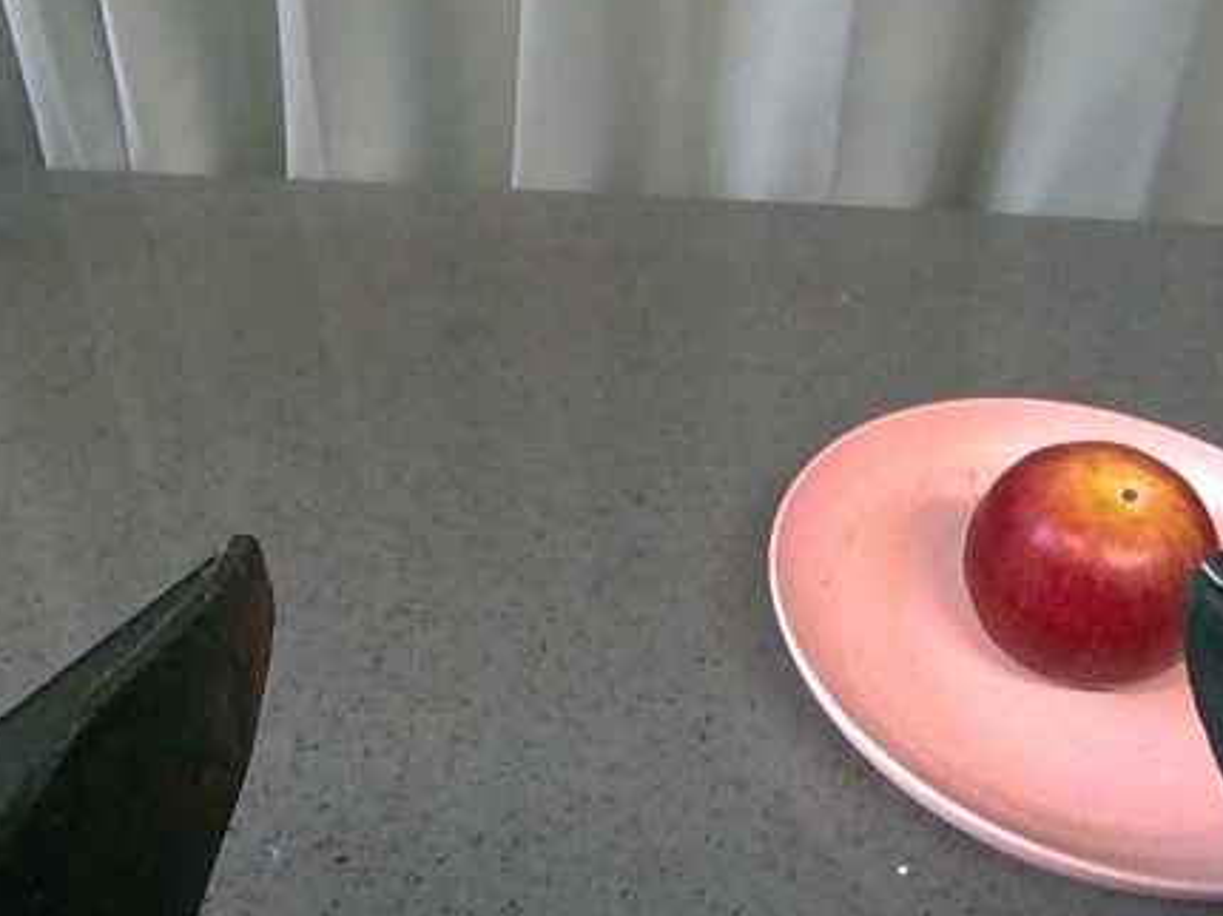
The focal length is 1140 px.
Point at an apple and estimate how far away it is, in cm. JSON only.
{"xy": [1090, 530], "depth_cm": 35.6}
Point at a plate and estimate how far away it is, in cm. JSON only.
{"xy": [945, 729], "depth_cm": 37.1}
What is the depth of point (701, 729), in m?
0.377
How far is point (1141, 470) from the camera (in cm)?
37.1
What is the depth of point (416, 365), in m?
0.569
